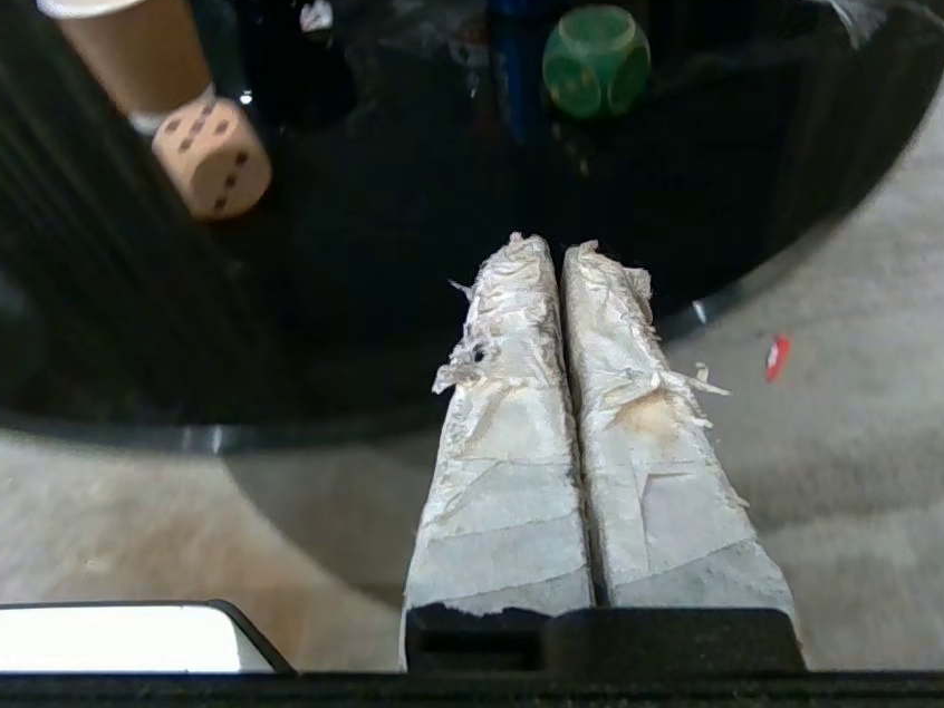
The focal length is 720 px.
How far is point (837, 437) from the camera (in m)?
0.762
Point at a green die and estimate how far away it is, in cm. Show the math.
Location: (597, 46)
Endpoints: (596, 6), (596, 116)
Apparent span = 116 - 6 = 110 px
Physical span ≈ 6.6 cm
Depth = focal length · physical span / apparent span = 720 · 6.6 / 110 = 43.2 cm
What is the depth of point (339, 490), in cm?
77.7
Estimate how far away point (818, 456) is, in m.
0.752
